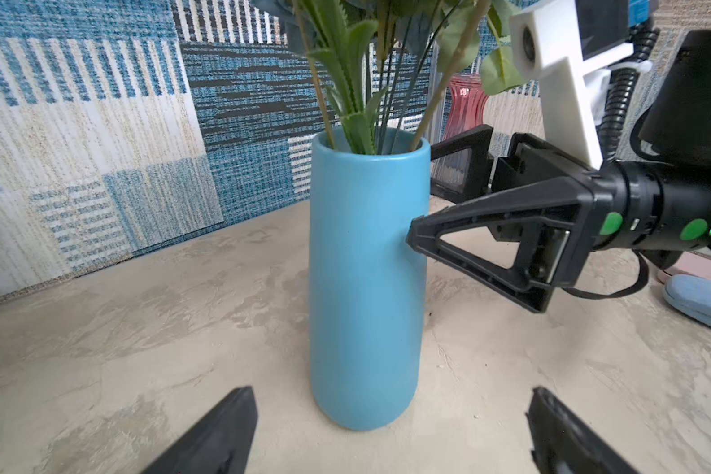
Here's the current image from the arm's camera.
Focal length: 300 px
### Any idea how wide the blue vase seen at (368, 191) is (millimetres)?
79

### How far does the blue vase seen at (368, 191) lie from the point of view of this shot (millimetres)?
165

